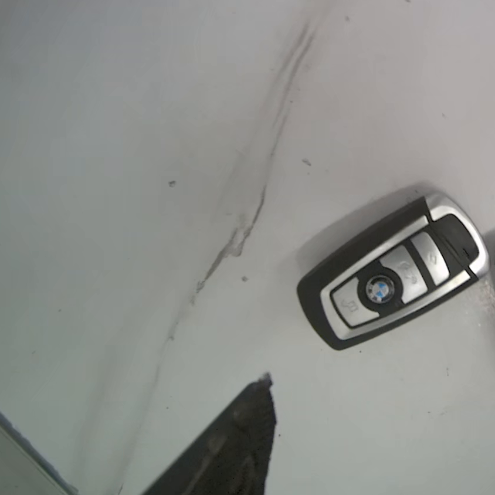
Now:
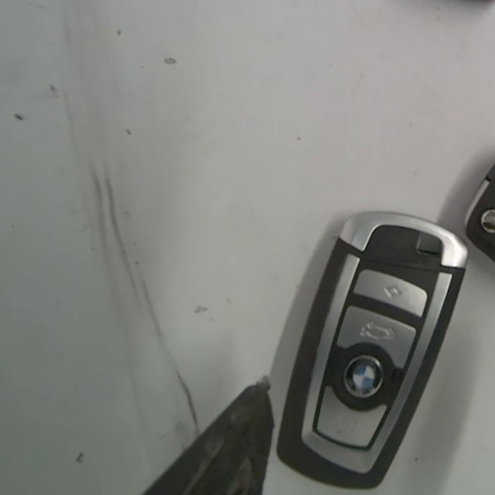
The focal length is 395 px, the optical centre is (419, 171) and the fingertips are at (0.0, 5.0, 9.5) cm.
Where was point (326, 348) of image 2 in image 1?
[371, 257]
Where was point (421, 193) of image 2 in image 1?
[485, 209]
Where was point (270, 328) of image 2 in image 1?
[340, 204]
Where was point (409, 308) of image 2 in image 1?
[433, 275]
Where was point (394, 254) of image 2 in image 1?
[448, 237]
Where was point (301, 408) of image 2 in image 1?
[333, 276]
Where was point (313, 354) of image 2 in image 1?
[361, 254]
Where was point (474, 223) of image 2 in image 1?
out of view
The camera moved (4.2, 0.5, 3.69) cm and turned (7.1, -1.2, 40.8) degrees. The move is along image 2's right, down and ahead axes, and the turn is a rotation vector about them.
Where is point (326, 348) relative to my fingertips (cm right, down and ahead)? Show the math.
Match in image 1: (371, 257)
Lens distortion: small
With the camera's turn undone = (371, 257) rotated by (-7.1, 1.2, -40.8) degrees = (465, 314)
Disparity in x = 465 - 326 = 139 px
Pixels from centre = 465 - 419 = 46 px
Depth = (focal length * move right - pixels from centre * move ahead) / disparity = (395 * 4.2 - 46 * 3.69) / 139 = (1659 - 169.74) / 139 = 1489.26 / 139 = 10.7 cm
Right of the camera ≈ -2.5 cm
Down from the camera ≈ 4.5 cm
Offset = (right, down, depth) - fingertips = (-2.5, 4.5, 10.7) - (0.0, 5.0, 9.5) = (-2.5, -0.5, 1.2) cm
Would the fingertips close on that exact spot? maybe
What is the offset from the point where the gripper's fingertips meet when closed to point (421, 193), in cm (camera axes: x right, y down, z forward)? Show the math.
Match in image 1: (485, 209)
Lens distortion: small
With the camera's turn undone = (485, 209) rotated by (-7.1, 1.2, -40.8) degrees = (519, 199)
Disparity in x = 519 - 421 = 98 px
Pixels from centre = 519 - 419 = 100 px
Depth = (focal length * move right - pixels from centre * move ahead) / disparity = (395 * 4.2 - 100 * 3.69) / 98 = (1659 - 369) / 98 = 1290 / 98 = 13.2 cm
Right of the camera = (x - centre x) * depth / focal length = (421 - 419) * 13.2 / 395 = 0.1 cm
Down from the camera = (y - centre y) * depth / focal length = (193 - 171) * 13.2 / 395 = 0.7 cm
Offset = (right, down, depth) - fingertips = (0.1, 0.7, 13.2) - (0.0, 5.0, 9.5) = (0.1, -4.3, 3.7) cm
Would the fingertips close on that exact spot? no
